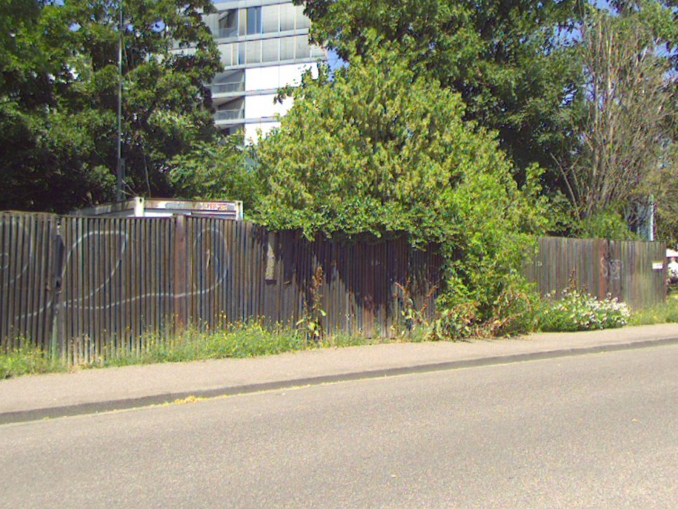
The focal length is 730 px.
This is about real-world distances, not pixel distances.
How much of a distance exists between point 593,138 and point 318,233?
11.0 metres

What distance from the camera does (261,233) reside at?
1196cm

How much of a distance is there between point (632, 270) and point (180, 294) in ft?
45.0

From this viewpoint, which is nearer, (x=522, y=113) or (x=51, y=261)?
(x=51, y=261)

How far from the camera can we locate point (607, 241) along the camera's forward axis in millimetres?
19455

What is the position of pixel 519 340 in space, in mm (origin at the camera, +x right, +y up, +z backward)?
(3131, -1449, -13227)

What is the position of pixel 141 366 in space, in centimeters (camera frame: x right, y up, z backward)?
(-259, -140, -933)

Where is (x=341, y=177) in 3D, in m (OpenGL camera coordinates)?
(0.05, 1.69, -16.85)

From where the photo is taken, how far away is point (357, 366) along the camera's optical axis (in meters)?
9.93

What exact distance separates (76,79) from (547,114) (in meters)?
17.1

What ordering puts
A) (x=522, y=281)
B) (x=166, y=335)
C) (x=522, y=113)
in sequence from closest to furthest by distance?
(x=166, y=335)
(x=522, y=281)
(x=522, y=113)

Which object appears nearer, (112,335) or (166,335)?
(112,335)

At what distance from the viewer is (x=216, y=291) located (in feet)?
37.4

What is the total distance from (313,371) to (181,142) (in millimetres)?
26298

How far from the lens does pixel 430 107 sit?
1770 centimetres

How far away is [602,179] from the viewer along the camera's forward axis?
69.2ft

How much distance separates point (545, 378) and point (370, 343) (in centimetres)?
320

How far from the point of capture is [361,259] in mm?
13564

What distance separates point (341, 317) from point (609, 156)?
1150cm

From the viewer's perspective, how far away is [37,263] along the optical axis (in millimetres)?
9310

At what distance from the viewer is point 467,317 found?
15.1 m

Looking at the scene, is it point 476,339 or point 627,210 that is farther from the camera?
point 627,210

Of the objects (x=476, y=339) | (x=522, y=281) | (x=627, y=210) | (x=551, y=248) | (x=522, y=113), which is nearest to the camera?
(x=476, y=339)
